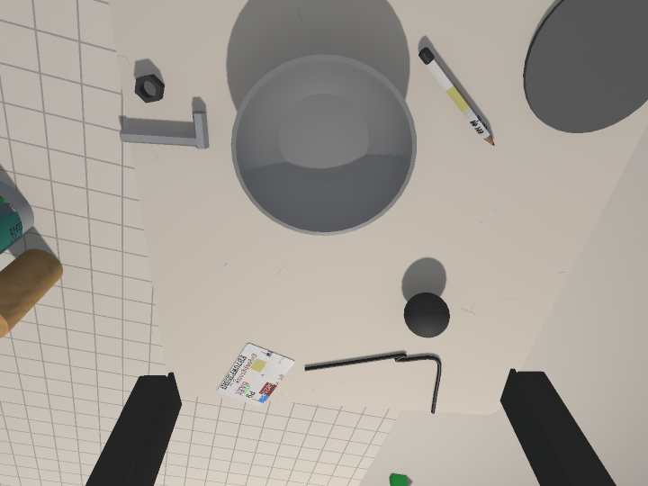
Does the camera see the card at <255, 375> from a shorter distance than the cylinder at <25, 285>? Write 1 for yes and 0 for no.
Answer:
0
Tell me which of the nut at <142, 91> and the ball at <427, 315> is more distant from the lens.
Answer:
The ball, by depth.
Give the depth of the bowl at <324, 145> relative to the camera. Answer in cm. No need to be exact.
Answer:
About 29 centimeters.
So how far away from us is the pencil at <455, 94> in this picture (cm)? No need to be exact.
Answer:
Maybe 27 centimeters.
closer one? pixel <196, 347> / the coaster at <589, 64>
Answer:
The coaster at <589, 64> is nearer.
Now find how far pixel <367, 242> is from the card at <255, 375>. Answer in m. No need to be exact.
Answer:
I get 0.20 meters.
